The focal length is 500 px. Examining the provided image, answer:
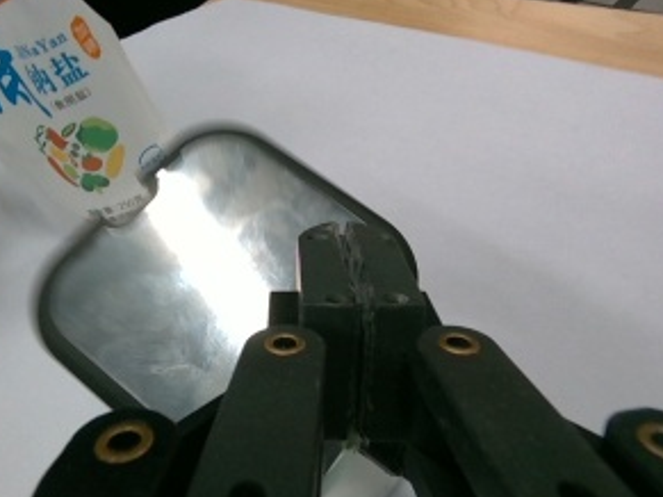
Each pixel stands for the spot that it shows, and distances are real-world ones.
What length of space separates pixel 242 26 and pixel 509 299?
1.162ft

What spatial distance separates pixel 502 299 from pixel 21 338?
0.842 ft

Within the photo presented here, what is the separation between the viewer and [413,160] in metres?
0.278

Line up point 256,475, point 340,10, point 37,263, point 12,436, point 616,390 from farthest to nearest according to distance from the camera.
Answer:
point 340,10, point 37,263, point 12,436, point 616,390, point 256,475

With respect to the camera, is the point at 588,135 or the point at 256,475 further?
the point at 588,135

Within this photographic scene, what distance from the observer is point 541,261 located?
22.0 centimetres

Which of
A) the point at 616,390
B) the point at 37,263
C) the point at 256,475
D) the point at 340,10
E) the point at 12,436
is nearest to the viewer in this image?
the point at 256,475

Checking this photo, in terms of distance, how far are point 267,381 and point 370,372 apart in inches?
0.89

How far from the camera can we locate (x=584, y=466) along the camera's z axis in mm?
53

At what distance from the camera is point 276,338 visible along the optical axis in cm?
7.5

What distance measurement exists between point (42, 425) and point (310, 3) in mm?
417

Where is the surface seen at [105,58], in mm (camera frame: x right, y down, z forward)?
(-108, -91, 228)

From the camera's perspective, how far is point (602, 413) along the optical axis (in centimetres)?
17.8

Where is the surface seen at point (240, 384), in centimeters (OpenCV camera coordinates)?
(-1.2, 1.8, 6.5)

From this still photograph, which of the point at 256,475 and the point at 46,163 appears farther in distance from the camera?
the point at 46,163

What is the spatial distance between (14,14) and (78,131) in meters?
0.057

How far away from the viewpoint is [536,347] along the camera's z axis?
0.197 meters

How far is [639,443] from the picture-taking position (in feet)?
0.192

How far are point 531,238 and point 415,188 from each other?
65mm

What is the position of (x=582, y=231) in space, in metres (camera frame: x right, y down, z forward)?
(0.110, -0.008, 0.224)

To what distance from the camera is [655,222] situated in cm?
21.7

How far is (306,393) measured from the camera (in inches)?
2.50
